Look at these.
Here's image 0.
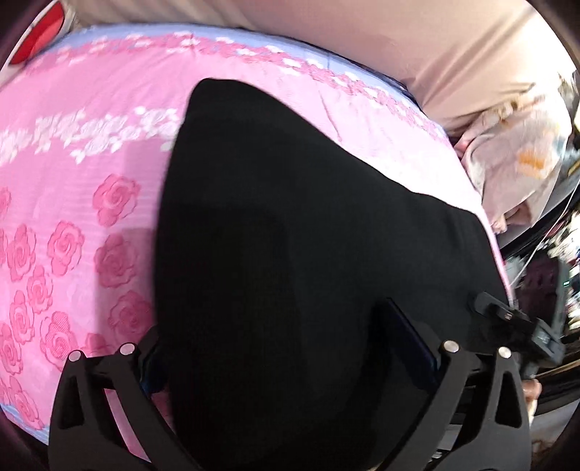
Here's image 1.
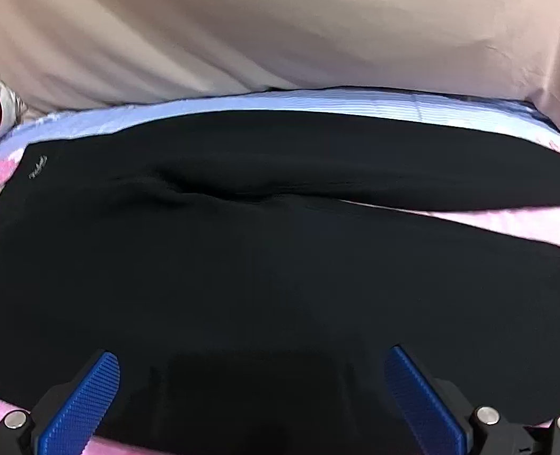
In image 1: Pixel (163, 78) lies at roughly 43.6 centimeters from the camera.
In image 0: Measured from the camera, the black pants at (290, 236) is 11.9 centimeters away.
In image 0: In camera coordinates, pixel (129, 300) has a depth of 9.5 centimeters.
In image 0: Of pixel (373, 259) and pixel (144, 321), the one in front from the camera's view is pixel (144, 321).
